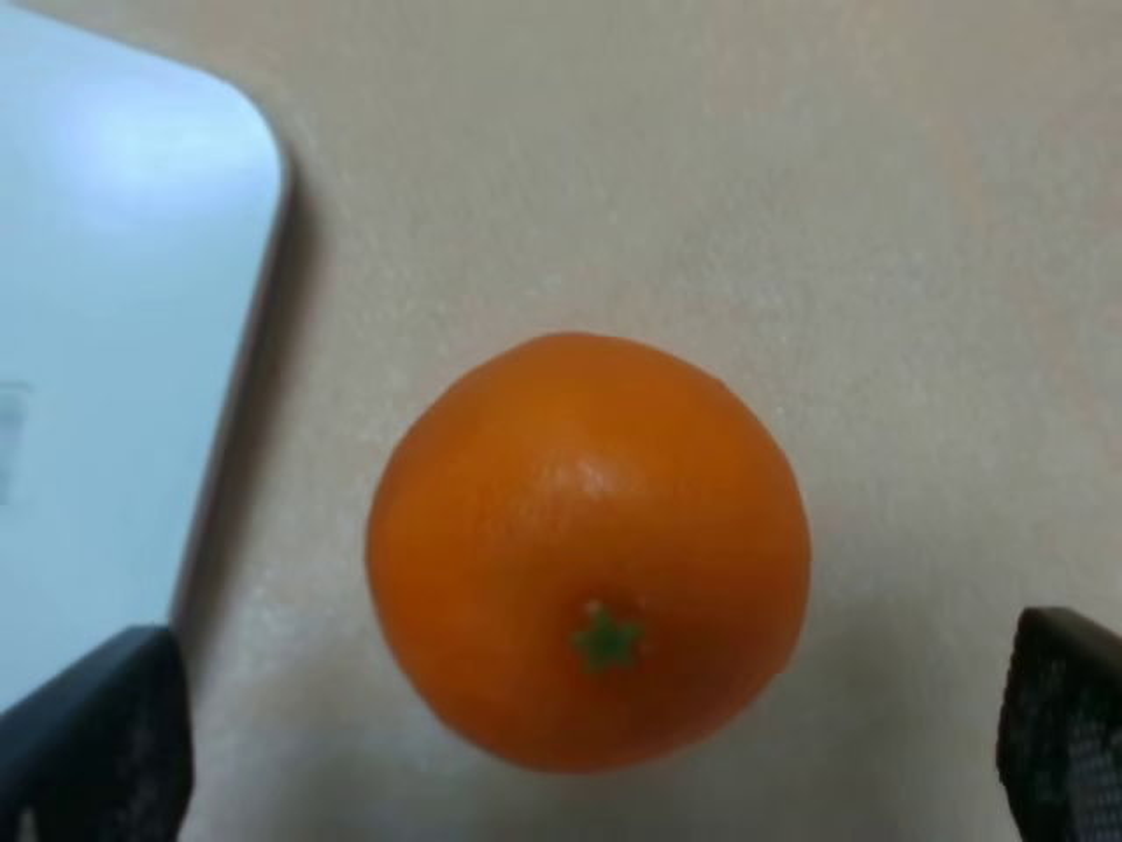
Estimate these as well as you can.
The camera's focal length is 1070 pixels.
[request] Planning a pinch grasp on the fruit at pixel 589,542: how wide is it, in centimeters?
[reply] 6.5 cm, roughly.
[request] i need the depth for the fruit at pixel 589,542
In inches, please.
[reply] Looks like 5.7 in.
